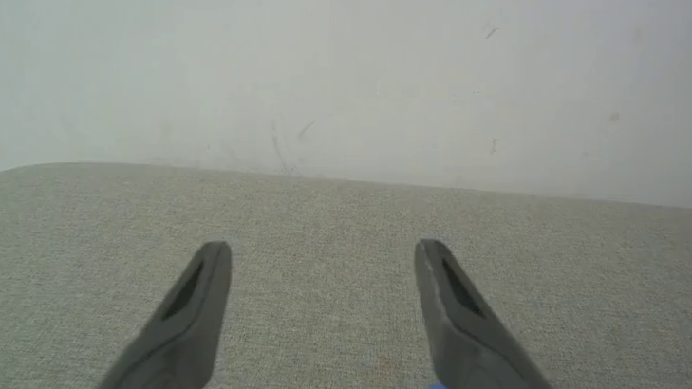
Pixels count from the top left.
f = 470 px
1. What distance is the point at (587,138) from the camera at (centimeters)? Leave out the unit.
53.9
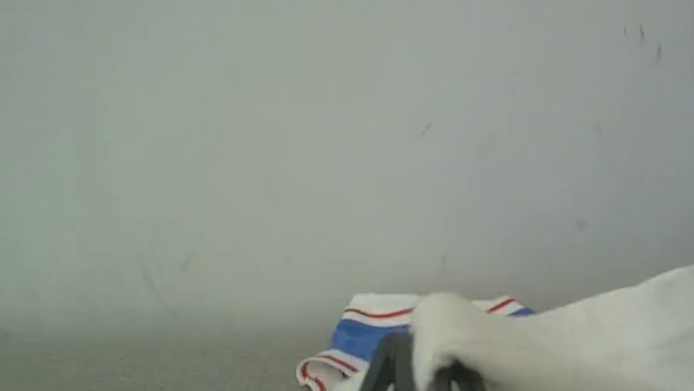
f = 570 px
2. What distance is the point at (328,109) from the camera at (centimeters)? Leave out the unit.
43.9
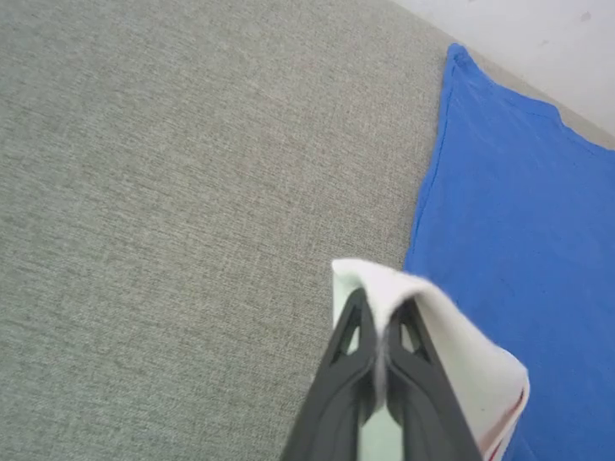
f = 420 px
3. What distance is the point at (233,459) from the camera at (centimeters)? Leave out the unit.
17.1
